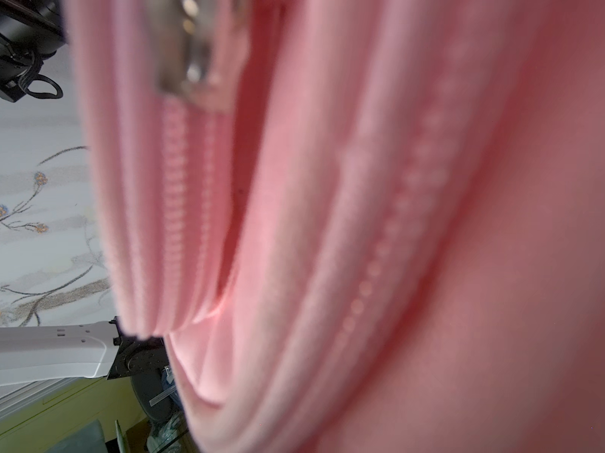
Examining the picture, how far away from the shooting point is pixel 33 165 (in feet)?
1.82

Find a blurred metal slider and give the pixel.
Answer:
(190,67)

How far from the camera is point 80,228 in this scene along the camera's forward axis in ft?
2.18

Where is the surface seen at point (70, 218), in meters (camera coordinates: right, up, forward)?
(-0.566, 0.019, 0.641)

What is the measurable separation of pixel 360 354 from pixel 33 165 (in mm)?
769

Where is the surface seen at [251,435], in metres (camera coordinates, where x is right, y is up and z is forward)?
(-0.012, -0.047, 0.062)

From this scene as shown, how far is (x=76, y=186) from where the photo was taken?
2.021ft

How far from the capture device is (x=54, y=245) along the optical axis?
0.65 m

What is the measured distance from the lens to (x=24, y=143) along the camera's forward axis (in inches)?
20.89

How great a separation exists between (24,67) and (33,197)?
0.47 meters

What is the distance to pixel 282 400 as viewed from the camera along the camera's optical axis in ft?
0.25

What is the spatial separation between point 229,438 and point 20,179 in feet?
2.47

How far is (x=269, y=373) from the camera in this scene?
2.98 inches

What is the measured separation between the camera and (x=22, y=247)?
0.62 m
